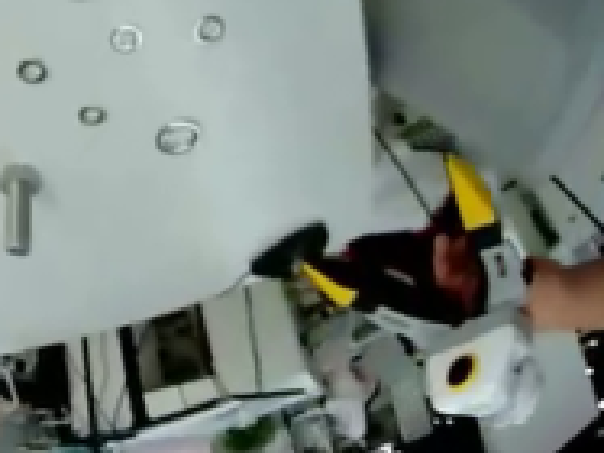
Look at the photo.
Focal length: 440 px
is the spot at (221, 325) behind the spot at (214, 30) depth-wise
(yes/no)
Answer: yes
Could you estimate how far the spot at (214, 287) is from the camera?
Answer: 60.4 centimetres
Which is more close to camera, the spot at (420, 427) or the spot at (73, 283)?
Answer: the spot at (73, 283)
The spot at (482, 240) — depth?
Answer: 26.2 centimetres
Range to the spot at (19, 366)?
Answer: 194.9 centimetres
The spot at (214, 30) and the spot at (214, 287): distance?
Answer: 42.0 centimetres
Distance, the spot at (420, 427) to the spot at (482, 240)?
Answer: 476.2 centimetres
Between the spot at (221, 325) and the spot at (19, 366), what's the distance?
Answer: 111.0 centimetres
